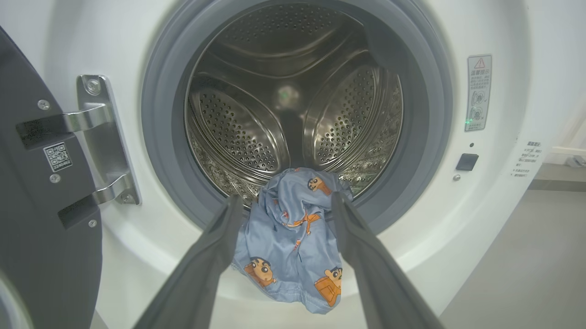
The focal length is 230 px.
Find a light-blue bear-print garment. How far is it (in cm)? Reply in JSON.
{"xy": [285, 256], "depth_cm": 27.9}
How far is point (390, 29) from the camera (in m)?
0.195
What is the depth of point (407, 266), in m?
0.317
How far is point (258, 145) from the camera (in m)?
0.584
